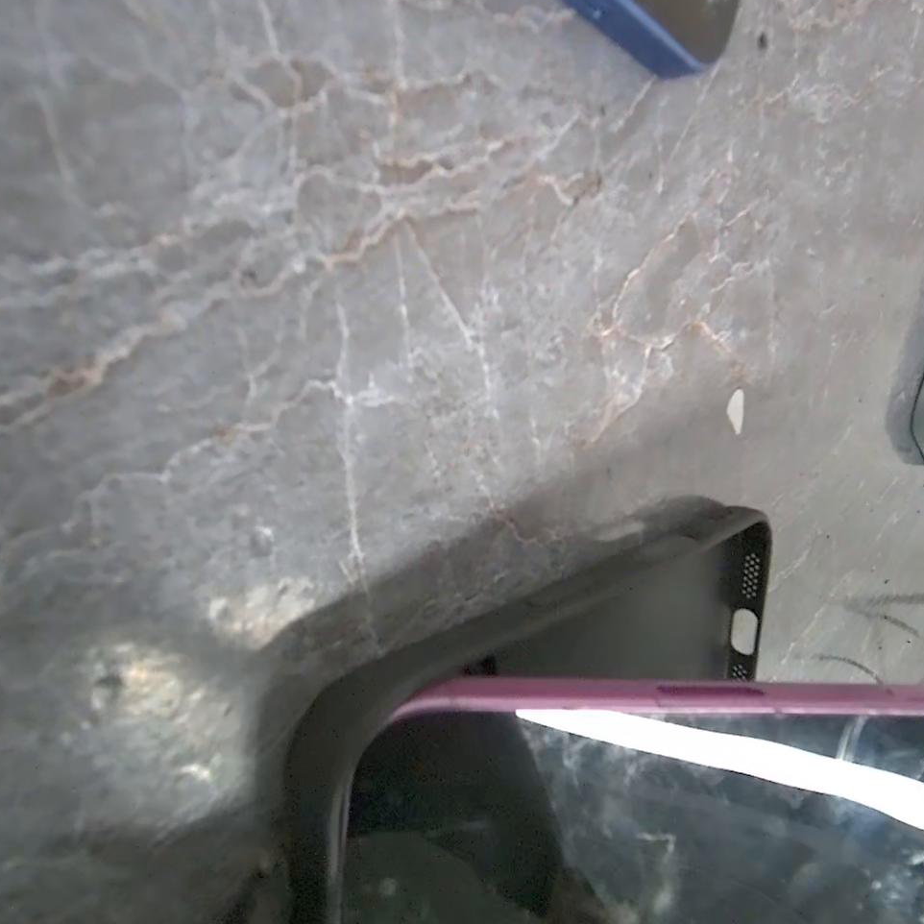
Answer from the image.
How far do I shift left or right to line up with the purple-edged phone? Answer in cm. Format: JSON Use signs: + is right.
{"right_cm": 5.6}
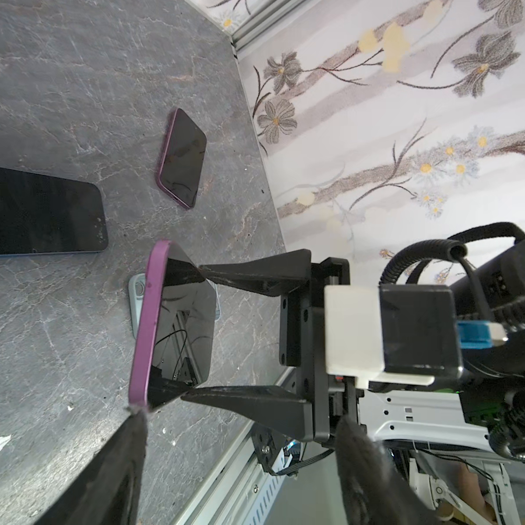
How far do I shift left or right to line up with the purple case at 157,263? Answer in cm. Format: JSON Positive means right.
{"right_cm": -3.5}
